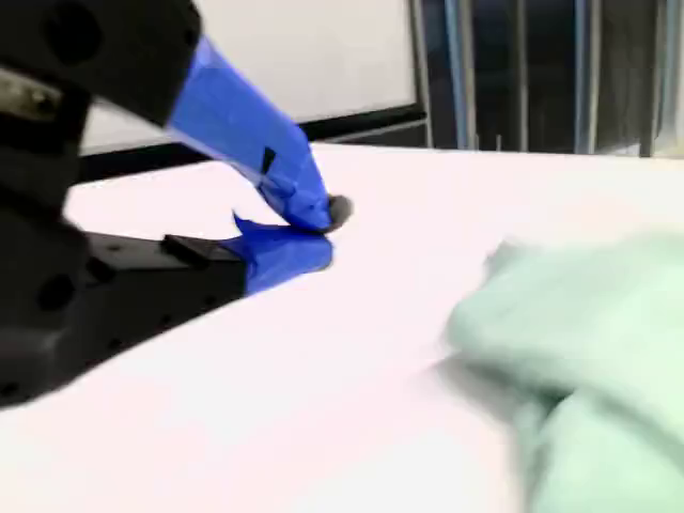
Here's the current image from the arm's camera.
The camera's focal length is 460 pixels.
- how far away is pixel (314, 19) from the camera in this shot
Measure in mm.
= 1041
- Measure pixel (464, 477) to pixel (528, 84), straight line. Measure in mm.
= 2150
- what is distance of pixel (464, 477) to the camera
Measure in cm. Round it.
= 15
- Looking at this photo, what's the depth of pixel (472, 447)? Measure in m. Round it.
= 0.16
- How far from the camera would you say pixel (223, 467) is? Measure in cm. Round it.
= 16
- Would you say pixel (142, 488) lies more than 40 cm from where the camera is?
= no
